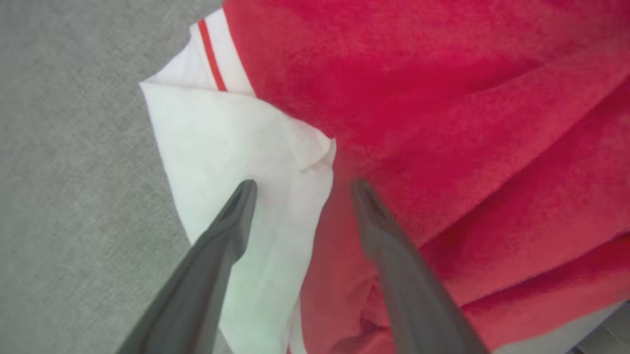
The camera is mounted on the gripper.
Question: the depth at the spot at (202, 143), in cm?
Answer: 11.0

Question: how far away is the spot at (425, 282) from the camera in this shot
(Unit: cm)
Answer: 6.1

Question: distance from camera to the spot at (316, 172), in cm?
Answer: 10.8

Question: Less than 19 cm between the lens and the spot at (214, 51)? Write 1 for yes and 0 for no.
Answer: 1

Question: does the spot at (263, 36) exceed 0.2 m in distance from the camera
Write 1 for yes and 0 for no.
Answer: 0

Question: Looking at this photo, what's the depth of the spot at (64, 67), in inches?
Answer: 4.4

